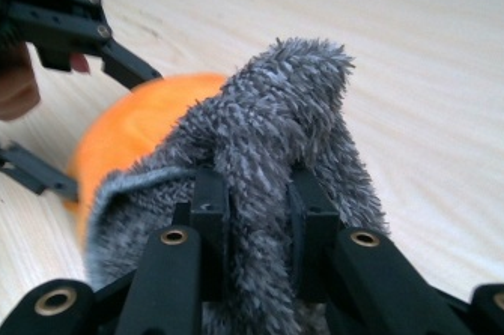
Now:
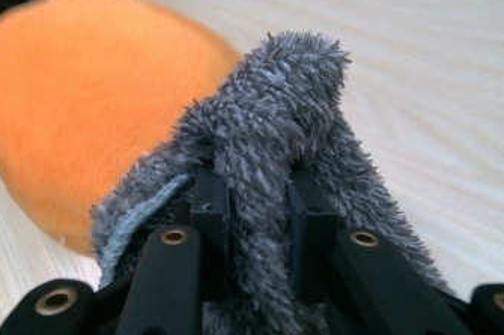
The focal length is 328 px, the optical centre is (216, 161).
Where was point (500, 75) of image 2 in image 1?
[497, 153]
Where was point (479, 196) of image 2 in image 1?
[481, 269]
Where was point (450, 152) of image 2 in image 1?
[455, 224]
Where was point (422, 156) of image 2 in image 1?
[429, 226]
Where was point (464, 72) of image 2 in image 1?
[466, 146]
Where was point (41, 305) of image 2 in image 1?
on the gripper
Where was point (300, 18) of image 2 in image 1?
hidden
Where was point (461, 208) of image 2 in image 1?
[465, 279]
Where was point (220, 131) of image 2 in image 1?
moved
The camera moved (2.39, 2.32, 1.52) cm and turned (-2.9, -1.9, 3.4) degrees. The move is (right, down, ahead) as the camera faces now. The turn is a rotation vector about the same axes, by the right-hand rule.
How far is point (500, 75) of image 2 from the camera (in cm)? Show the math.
Match in image 1: (497, 153)
Lens distortion: small
Corrected for the turn = (497, 153) rotated by (2.9, 1.9, -3.4) degrees = (516, 118)
Disparity in y = 118 − 75 = 43 px
Pixels from centre = 118 − 161 = -43 px
Depth = (focal length × move down − pixels from centre × move ahead) / disparity = (328 × 2.32 − (-43) × 1.52) / 43 = (760.96 − (-65.36)) / 43 = 826.32 / 43 = 19.2 cm
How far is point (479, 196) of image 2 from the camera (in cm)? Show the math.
Match in image 1: (481, 269)
Lens distortion: small
Corrected for the turn = (481, 269) rotated by (2.9, 1.9, -3.4) degrees = (501, 237)
Disparity in y = 237 − 196 = 41 px
Pixels from centre = 237 − 161 = 76 px
Depth = (focal length × move down − pixels from centre × move ahead) / disparity = (328 × 2.32 − 76 × 1.52) / 41 = (760.96 − 115.52) / 41 = 645.44 / 41 = 15.7 cm
